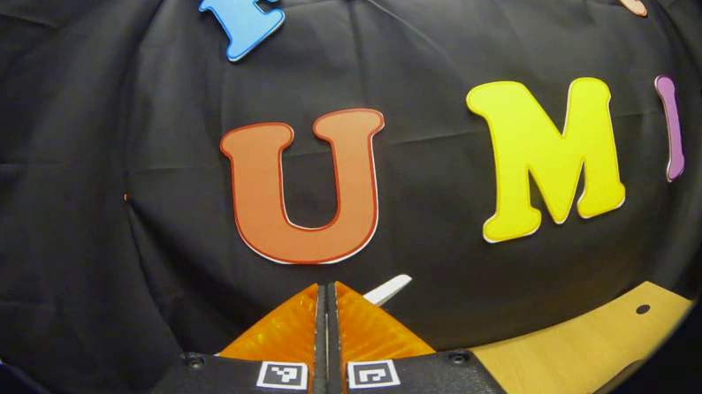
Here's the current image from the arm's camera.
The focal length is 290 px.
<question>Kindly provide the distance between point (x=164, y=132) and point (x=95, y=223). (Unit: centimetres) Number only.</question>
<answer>27.0</answer>
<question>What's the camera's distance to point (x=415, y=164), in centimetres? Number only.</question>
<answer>44.0</answer>
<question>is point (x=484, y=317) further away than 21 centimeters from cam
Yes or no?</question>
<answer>Yes.</answer>
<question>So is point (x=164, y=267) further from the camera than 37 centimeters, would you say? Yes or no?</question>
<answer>Yes.</answer>
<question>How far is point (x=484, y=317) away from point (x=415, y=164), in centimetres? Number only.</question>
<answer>33.9</answer>
